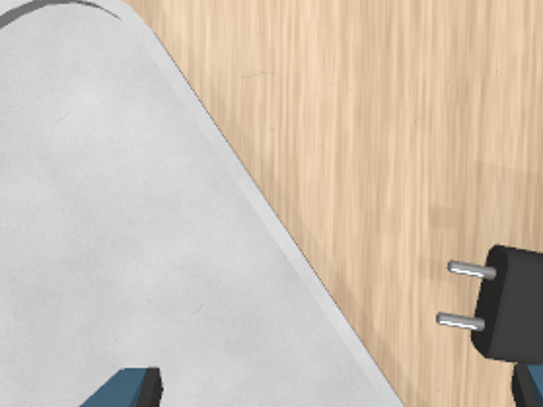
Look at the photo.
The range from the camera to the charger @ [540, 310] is 24.5cm.
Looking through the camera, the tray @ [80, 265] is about 25.1cm away.
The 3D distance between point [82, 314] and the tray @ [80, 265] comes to 1.7cm.
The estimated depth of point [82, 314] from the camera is 25.3cm.
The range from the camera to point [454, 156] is 25.8cm.
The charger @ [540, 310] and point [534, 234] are 3.2cm apart.
